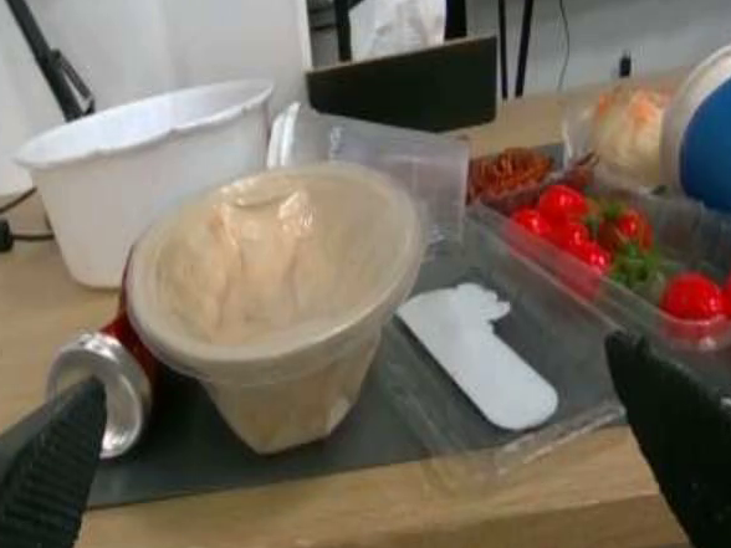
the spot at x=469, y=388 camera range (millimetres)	296
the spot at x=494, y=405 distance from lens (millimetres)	282
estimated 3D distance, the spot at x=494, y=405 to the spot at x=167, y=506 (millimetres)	152
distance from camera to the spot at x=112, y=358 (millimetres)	263
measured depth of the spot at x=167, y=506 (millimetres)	257
